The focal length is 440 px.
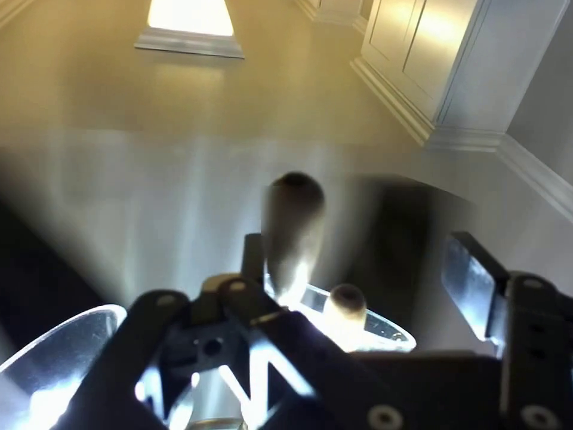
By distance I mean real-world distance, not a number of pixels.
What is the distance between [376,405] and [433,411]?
1.7cm

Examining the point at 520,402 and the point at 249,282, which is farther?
the point at 249,282

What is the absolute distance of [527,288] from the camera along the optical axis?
4.86 inches

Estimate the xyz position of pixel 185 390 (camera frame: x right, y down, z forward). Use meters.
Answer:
(-0.027, 0.046, 0.115)

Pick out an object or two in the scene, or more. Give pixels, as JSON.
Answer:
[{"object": "blurred larger knob", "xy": [293, 229]}, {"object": "smaller knob", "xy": [346, 308]}]

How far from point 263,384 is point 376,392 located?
0.113 feet

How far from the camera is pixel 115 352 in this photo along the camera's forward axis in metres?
0.094

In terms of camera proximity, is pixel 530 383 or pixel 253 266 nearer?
pixel 530 383

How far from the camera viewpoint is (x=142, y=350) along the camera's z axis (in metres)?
0.095

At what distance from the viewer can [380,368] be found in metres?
0.094

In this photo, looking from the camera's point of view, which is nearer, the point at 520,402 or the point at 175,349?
the point at 520,402

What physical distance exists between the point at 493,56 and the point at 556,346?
5.901 ft

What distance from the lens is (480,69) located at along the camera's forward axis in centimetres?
165.3

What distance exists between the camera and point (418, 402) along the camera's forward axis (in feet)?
0.274

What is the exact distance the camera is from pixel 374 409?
0.234 feet

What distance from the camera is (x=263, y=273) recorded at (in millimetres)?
134

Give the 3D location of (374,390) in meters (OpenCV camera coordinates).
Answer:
(0.015, 0.030, 0.076)
